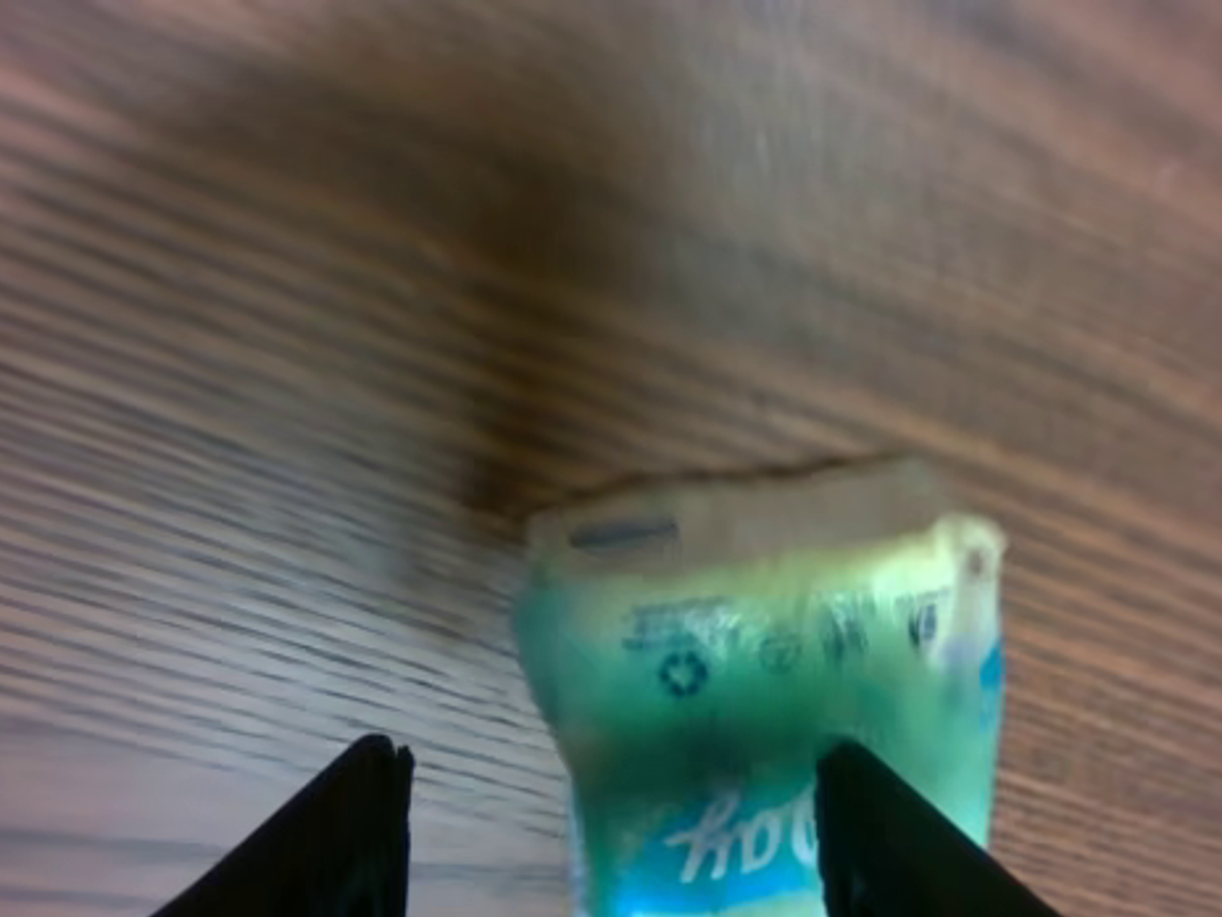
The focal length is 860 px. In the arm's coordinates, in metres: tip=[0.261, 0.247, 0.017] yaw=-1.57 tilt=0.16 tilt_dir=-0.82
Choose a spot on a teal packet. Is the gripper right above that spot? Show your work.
Teal packet: at (757, 617)
Spot straight below the gripper: (633, 783)
Offset right in the image ≈ 0.014 m
Offset up in the image ≈ 0.019 m
Image right, in the arm's axes = (cos(yaw), sin(yaw)) = (cos(-1.57), sin(-1.57)) = (0.001, -1.000)
Image up, in the arm's axes = (-sin(yaw), cos(yaw)) = (1.000, 0.001)
Move = offset right · image right + offset up · image up = 0.014 · (0.001, -1.000) + 0.019 · (1.000, 0.001) = (0.019, -0.014) m
New position = tip + move = (0.261, 0.247) + (0.019, -0.014) = (0.280, 0.233) m
Distance to move = √(0.019² + (-0.014)²) = 0.024 m
Lined up (within 0.02 m)? 0.024 ≥ 0.02, so no
